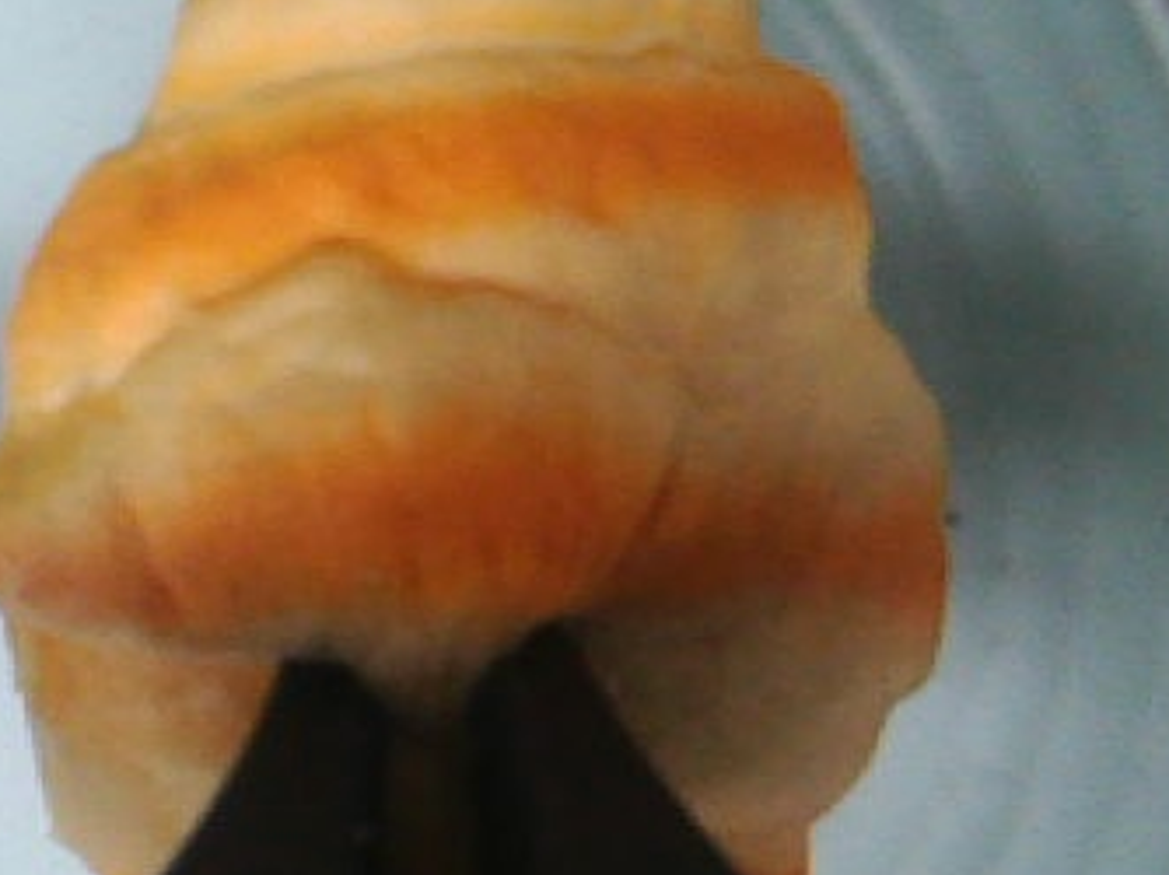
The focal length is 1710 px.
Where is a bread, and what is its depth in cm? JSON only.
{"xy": [449, 330], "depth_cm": 10.8}
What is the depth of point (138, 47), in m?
0.17
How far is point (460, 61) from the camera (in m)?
0.12
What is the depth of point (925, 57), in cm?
17.8
